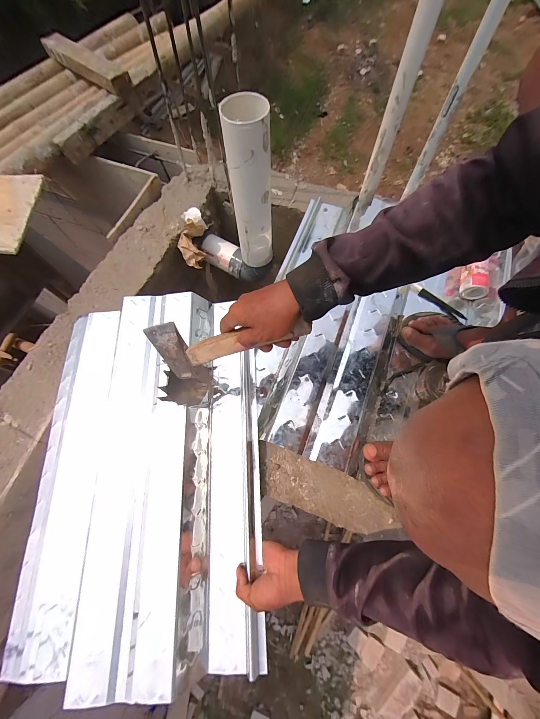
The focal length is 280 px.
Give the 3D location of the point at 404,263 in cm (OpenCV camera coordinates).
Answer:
(14.3, -10.2, 29.6)

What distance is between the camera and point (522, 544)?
8.4 cm

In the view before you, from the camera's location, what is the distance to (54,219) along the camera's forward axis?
48.13 inches

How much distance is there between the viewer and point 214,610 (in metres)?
0.409

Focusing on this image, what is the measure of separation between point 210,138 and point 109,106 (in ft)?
1.081

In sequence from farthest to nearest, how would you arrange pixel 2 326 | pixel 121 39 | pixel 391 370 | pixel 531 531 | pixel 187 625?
pixel 2 326 → pixel 121 39 → pixel 391 370 → pixel 187 625 → pixel 531 531

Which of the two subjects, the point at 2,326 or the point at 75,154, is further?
the point at 2,326

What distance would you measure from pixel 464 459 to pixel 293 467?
42.6cm

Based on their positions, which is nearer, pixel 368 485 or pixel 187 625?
pixel 187 625

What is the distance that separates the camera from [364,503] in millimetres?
473

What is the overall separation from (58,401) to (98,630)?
37.0 cm

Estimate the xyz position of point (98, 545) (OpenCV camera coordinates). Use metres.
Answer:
(-0.258, 0.280, 0.418)

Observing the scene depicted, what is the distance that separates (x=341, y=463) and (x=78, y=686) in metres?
0.443

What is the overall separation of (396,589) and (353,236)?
0.378 m

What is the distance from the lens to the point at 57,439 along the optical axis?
51.4 cm

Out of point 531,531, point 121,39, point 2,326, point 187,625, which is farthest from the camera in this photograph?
point 2,326

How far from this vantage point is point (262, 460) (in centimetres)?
50.7

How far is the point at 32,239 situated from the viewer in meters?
1.596

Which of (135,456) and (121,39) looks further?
(121,39)

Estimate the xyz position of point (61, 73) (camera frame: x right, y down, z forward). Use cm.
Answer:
(-61.3, -84.2, 81.6)

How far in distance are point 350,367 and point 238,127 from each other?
420 millimetres

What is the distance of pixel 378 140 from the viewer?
1.705ft

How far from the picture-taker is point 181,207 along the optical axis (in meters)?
0.705
